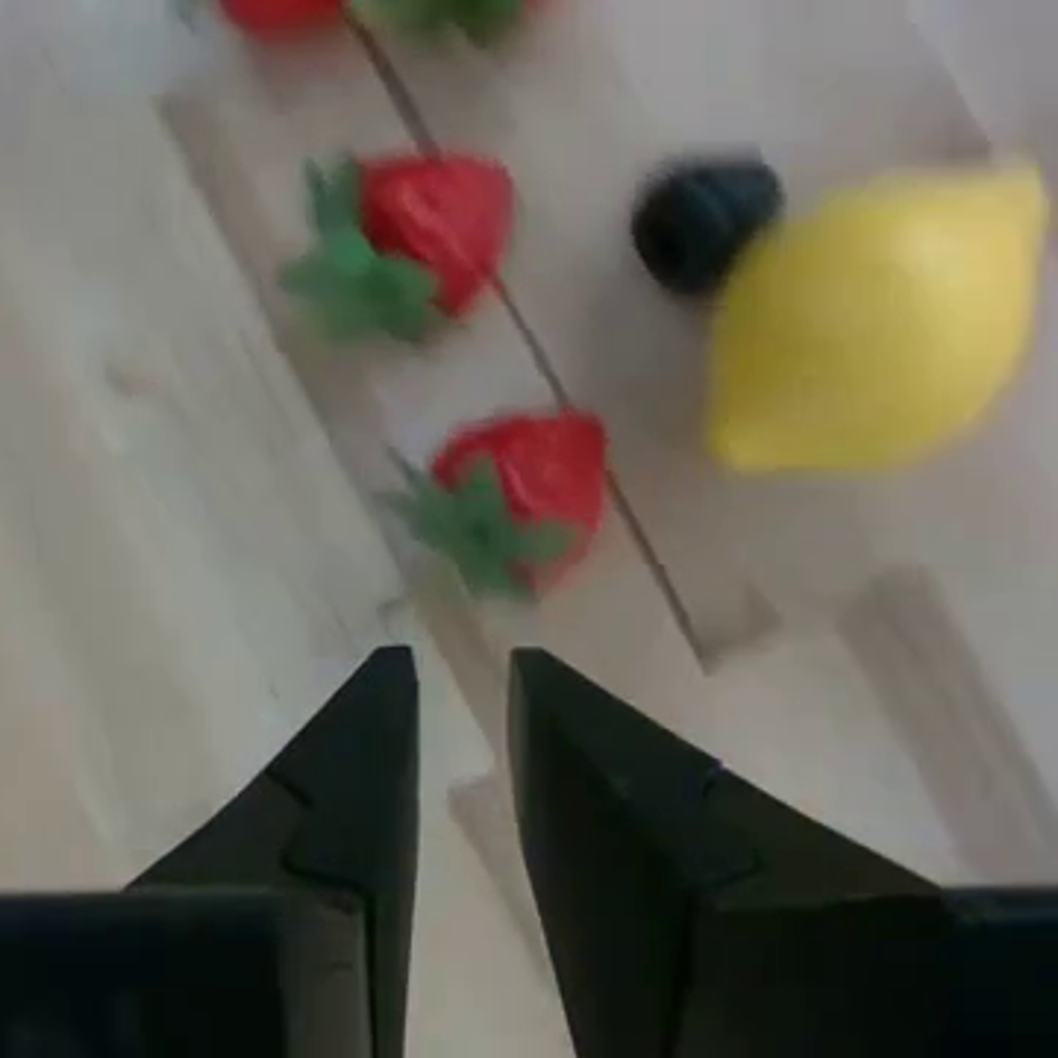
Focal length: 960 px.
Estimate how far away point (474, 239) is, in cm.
16.6
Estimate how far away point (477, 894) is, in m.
0.19
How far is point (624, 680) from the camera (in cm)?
18.5
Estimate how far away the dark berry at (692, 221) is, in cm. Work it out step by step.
Physical size ≈ 2.6 cm
Opposite edges: (651, 275), (745, 155)
Size in pixels = √((745 - 651)² + (275 - 155)²) = 152 px
Depth = focal length × physical size / size in pixels = 960 × 2.6 / 152 = 16.4 cm
